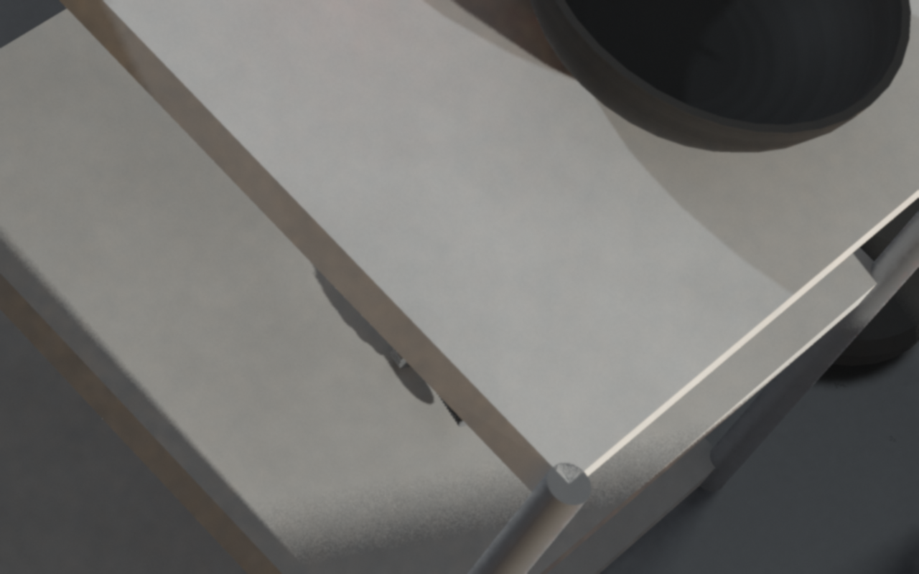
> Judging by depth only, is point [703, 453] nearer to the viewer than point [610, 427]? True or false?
False
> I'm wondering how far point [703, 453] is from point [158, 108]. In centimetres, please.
31.0
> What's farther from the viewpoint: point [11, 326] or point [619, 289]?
point [11, 326]
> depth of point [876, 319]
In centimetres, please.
136.3
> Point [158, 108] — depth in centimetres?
110.2
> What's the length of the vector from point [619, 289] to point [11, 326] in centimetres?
34.5
